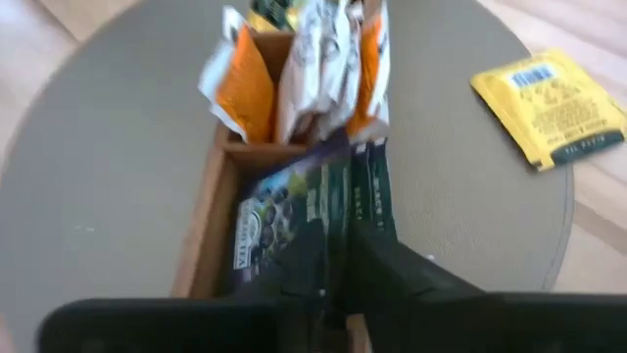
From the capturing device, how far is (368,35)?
13.3cm

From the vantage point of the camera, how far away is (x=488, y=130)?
0.651ft

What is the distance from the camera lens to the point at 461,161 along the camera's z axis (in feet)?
0.630

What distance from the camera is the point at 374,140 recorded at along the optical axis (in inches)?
4.78

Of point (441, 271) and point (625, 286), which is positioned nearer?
point (441, 271)

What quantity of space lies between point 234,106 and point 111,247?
125mm

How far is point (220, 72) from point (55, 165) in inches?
6.75

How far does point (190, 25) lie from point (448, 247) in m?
0.263

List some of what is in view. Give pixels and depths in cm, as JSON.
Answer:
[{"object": "dark blue packet", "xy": [293, 221], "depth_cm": 12.2}]

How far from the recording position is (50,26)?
291 millimetres

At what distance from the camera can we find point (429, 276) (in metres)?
0.067

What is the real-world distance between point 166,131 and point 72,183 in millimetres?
70

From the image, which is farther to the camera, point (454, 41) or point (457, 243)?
point (454, 41)

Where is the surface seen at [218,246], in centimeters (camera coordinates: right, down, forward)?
(-4.1, 3.0, 14.2)

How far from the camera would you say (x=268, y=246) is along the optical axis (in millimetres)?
127

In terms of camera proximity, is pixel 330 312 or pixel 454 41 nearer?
pixel 330 312

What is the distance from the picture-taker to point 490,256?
16.7 cm

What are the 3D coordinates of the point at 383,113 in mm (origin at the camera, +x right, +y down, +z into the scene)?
(27, -25, 121)
